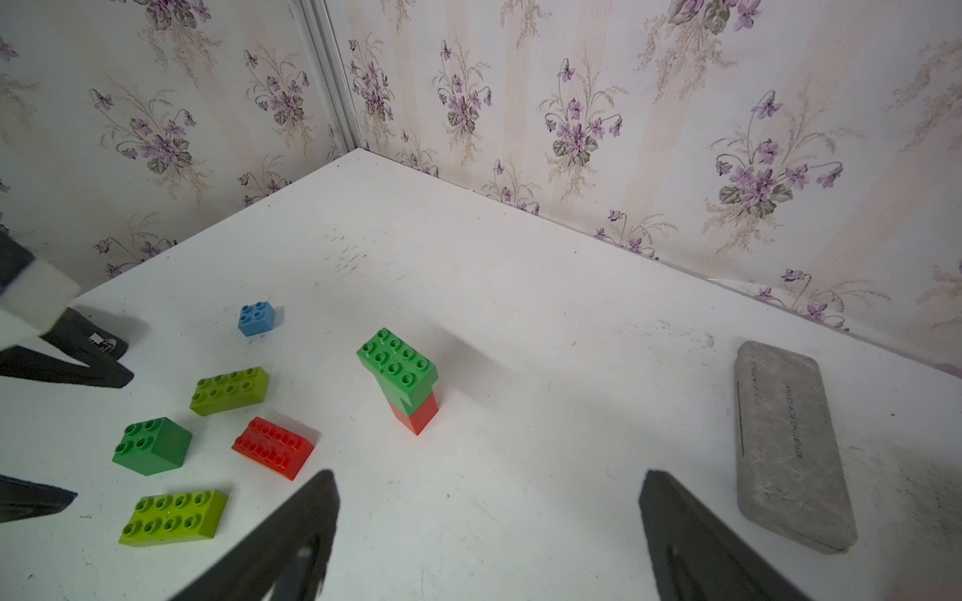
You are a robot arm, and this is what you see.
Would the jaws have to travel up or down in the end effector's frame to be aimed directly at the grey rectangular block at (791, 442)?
You'd move down.

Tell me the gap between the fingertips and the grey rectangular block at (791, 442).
The gap is 13.0in.

